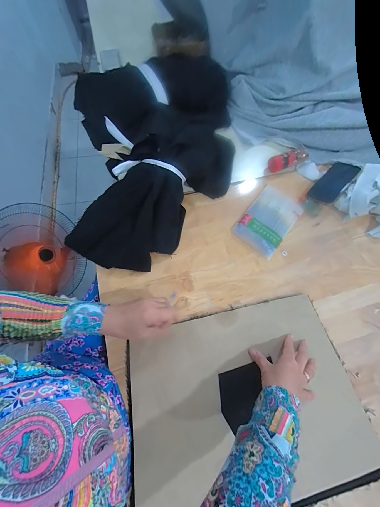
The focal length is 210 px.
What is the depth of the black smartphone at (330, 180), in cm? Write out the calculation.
Opposite edges: (348, 164), (316, 201)
Actual size across the view ≈ 13.3 cm
Size in the image = √((348 − 316)² + (201 − 164)²) = 49 px
Depth = focal length × actual size ÷ size in the image = 210 × 13.3 ÷ 49 = 57.0 cm
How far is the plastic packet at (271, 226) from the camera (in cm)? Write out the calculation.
Opposite edges: (287, 196), (250, 247)
Actual size across the view ≈ 16.1 cm
Size in the image = √((287 − 250)² + (247 − 196)²) = 63 px
Depth = focal length × actual size ÷ size in the image = 210 × 16.1 ÷ 63 = 53.7 cm
